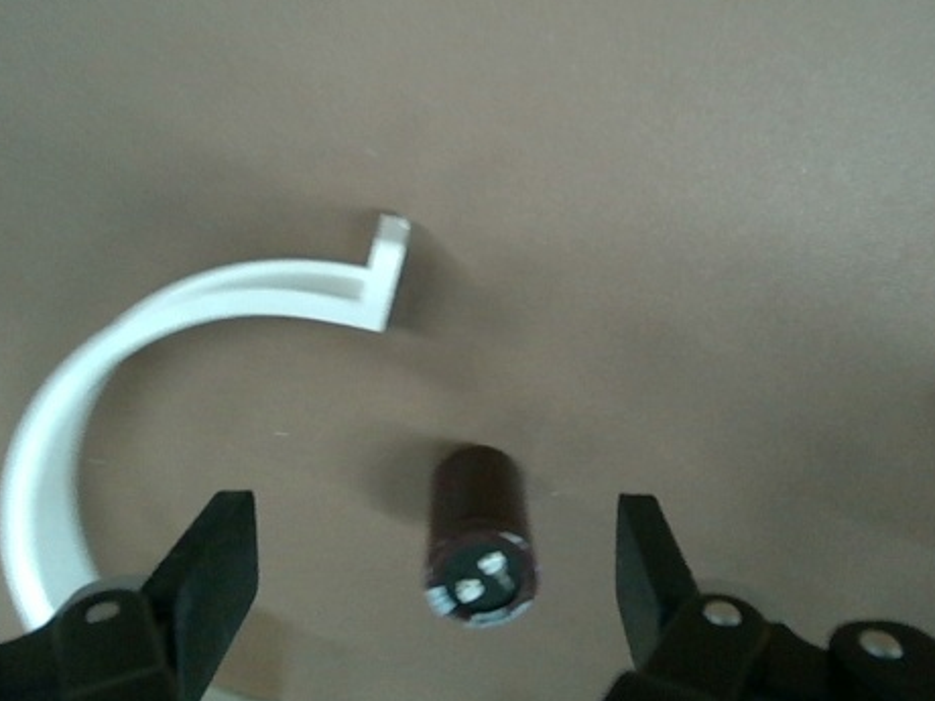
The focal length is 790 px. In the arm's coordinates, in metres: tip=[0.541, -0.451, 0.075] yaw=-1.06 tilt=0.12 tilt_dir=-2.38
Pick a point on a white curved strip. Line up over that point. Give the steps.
White curved strip: at (80, 374)
Where the gripper would land: (442, 407)
Gap right in the picture ≈ -0.097 m
Gap up in the picture ≈ 0.022 m
Picture right, in the arm's axes = (cos(yaw), sin(yaw)) = (cos(-1.06), sin(-1.06)) = (0.489, -0.872)
Picture up, in the arm's axes = (-sin(yaw), cos(yaw)) = (0.872, 0.489)
Move = gap right × picture right + gap up × picture up = -0.097 × (0.489, -0.872) + 0.022 × (0.872, 0.489) = (-0.028, 0.095) m
New position = tip + move = (0.541, -0.451) + (-0.028, 0.095) = (0.513, -0.356) m
Distance to move = √((-0.028)² + 0.095²) = 0.099 m
Lined up before moving (within 0.02 m)? 0.099 ≥ 0.02, so no
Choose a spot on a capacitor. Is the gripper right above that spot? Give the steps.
Capacitor: at (478, 535)
Where the gripper would land: (442, 407)
Gap right in the picture ≈ 0.009 m
Gap up in the picture ≈ -0.017 m
Picture right, in the arm's axes = (cos(yaw), sin(yaw)) = (cos(-1.06), sin(-1.06)) = (0.489, -0.872)
Picture up, in the arm's axes = (-sin(yaw), cos(yaw)) = (0.872, 0.489)
Move = gap right × picture right + gap up × picture up = 0.009 × (0.489, -0.872) + (-0.017) × (0.872, 0.489) = (-0.010, -0.016) m
New position = tip + move = (0.541, -0.451) + (-0.010, -0.016) = (0.531, -0.467) m
Distance to move = √((-0.010)² + (-0.016)²) = 0.019 m
Lined up (within 0.02 m)? 0.019 < 0.02, so yes
